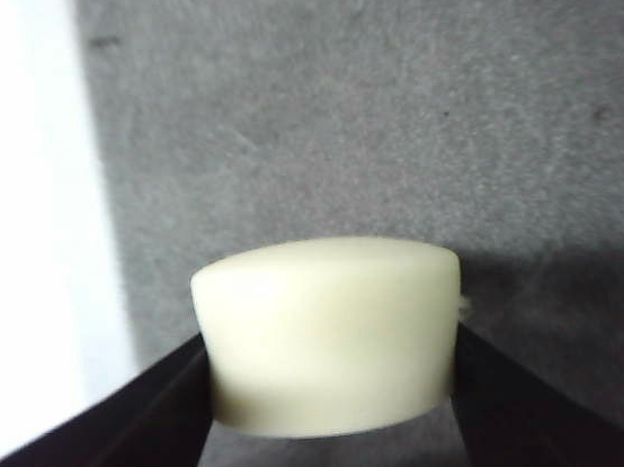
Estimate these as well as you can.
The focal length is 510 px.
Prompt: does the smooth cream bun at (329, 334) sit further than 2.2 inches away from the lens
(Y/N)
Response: Y

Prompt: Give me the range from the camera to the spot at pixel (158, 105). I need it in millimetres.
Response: 147 millimetres

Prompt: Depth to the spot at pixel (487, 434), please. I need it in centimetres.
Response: 9.5 centimetres

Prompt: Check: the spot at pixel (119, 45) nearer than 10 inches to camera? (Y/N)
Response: Y

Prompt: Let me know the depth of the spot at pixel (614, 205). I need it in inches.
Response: 5.5 inches

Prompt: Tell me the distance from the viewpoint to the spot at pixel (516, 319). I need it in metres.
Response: 0.141 metres

